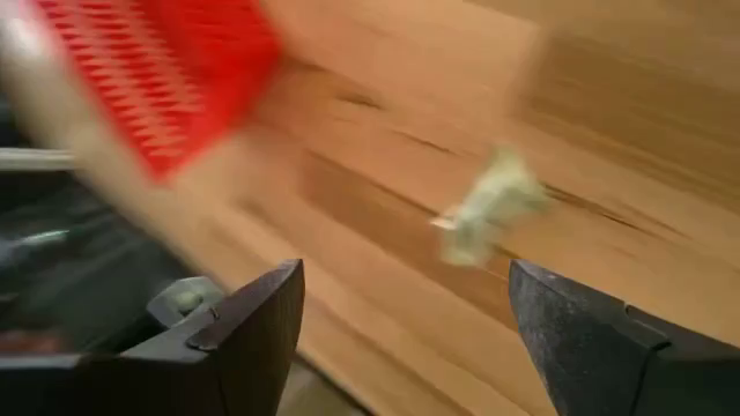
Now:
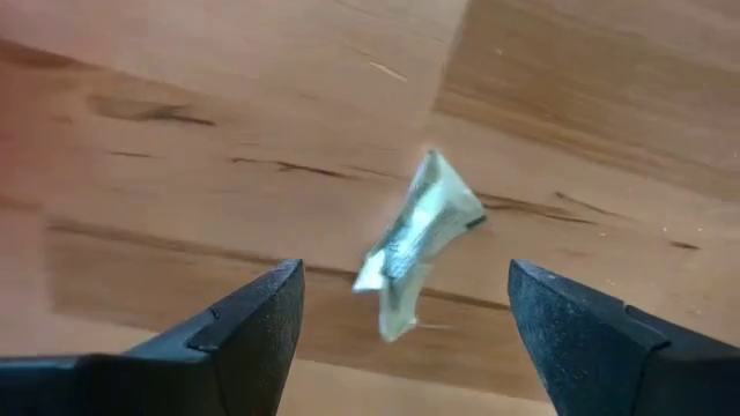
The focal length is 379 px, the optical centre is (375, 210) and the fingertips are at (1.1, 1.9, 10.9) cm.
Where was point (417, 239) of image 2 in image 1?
[486, 205]
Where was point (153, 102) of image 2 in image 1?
[358, 93]
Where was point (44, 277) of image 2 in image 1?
[300, 177]
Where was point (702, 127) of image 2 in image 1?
out of view
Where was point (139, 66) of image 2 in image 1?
[354, 74]
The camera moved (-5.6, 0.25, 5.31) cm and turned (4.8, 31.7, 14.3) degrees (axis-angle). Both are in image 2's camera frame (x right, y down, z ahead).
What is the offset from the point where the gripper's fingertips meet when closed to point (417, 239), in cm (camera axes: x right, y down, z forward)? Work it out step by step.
In image 1: (486, 205)
Lens distortion: small
Corrected for the turn = (486, 205) rotated by (-4.8, -31.7, -14.3) degrees = (272, 237)
Disparity in x = 272 - 417 = -145 px
Pixels from centre = 272 - 375 = -103 px
Depth = (focal length × move right - pixels from centre × move ahead) / disparity = (379 × (-5.6) - (-103) × 5.31) / (-145) = (-2122.4 - (-546.93)) / (-145) = -1575.47 / (-145) = 10.9 cm
Right of the camera = (x - centre x) × depth / focal length = (417 - 375) × 10.9 / 379 = 1.2 cm
Down from the camera = (y - centre y) × depth / focal length = (239 - 210) × 10.9 / 379 = 0.8 cm
From the fingertips = (right, down, depth) - fingertips = (1.2, 0.8, 10.9) - (1.1, 1.9, 10.9) = (0.1, -1.1, 0.0) cm
Between the fingers? yes
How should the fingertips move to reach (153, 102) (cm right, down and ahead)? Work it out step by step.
In image 1: (358, 93)
Lens distortion: small
Corrected for the turn = (358, 93) rotated by (-4.8, -31.7, -14.3) degrees = (89, 144)
Disparity in x = 89 - 153 = -64 px
Pixels from centre = 89 - 375 = -286 px
Depth = (focal length × move right - pixels from centre × move ahead) / disparity = (379 × (-5.6) - (-286) × 5.31) / (-64) = (-2122.4 - (-1518.66)) / (-64) = -603.74 / (-64) = 9.4 cm
Right of the camera = (x - centre x) × depth / focal length = (153 - 375) × 9.4 / 379 = -5.5 cm
Down from the camera = (y - centre y) × depth / focal length = (102 - 210) × 9.4 / 379 = -2.7 cm
From the fingertips = (right, down, depth) - fingertips = (-5.5, -2.7, 9.4) - (1.1, 1.9, 10.9) = (-6.6, -4.6, -1.5) cm
Between the fingers? no
